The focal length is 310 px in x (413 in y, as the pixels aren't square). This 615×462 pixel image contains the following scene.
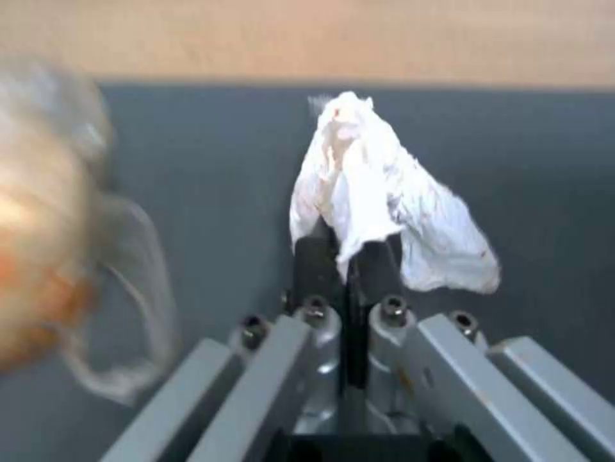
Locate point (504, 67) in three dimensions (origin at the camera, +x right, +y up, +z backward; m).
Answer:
(0.154, 0.096, -0.246)

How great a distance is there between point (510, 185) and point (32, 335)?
0.757 feet

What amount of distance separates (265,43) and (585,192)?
231 millimetres

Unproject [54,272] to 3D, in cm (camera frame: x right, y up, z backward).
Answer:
(-9.3, -1.2, -11.3)

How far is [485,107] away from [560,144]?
0.156 ft

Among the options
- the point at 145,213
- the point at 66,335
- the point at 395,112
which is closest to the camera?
the point at 66,335

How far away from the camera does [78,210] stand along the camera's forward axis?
0.12 m

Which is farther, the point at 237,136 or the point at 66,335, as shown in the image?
the point at 237,136

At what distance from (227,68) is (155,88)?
52 mm

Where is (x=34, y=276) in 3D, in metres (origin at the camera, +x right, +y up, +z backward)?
(-0.096, -0.012, -0.108)

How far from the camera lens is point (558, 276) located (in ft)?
0.48

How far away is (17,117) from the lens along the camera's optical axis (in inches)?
4.23

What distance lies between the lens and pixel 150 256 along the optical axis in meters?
0.15

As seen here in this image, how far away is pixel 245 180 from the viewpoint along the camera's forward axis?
17.4 centimetres

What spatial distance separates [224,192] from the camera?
16.9 cm

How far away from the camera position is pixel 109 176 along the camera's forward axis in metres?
0.17

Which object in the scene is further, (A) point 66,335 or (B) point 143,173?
(B) point 143,173

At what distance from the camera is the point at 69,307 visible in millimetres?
122

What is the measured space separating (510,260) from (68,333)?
0.20m

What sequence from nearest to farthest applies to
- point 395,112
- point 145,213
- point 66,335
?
1. point 66,335
2. point 145,213
3. point 395,112

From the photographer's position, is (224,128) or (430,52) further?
(430,52)

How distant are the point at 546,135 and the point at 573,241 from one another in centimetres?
7.0

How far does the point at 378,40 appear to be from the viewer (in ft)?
0.87
